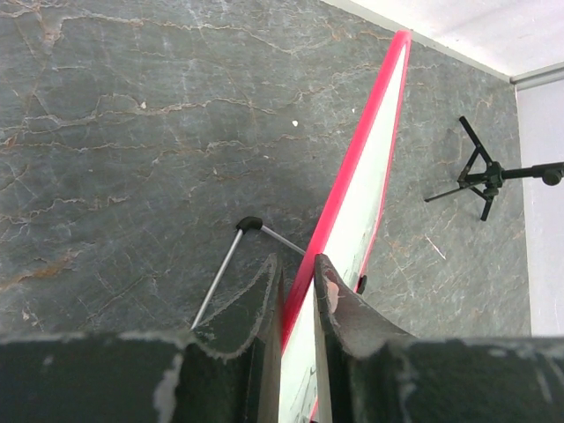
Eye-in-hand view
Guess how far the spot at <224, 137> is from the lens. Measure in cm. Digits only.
36

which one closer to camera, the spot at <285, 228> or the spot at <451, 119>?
spot at <285, 228>

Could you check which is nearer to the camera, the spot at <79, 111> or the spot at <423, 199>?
spot at <79, 111>

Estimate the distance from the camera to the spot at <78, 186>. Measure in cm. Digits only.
28

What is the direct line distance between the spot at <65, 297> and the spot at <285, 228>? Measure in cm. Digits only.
20

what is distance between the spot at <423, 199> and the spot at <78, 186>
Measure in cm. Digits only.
45

